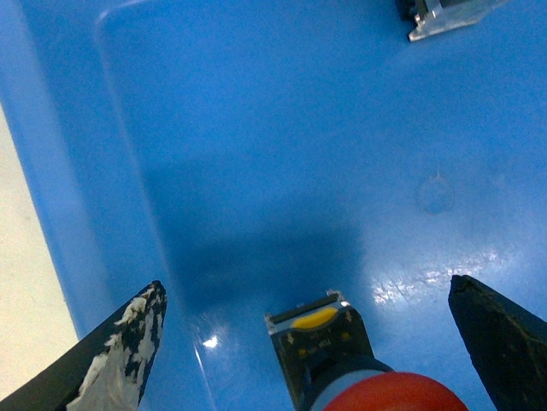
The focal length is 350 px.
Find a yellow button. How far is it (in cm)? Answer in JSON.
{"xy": [318, 318], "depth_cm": 10.7}
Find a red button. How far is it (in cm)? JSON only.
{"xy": [390, 391], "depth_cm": 6.8}
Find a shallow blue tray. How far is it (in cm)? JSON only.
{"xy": [259, 156], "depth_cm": 13.9}
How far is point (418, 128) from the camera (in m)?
0.15
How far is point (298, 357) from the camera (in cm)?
10.9
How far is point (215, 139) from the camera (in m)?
0.14
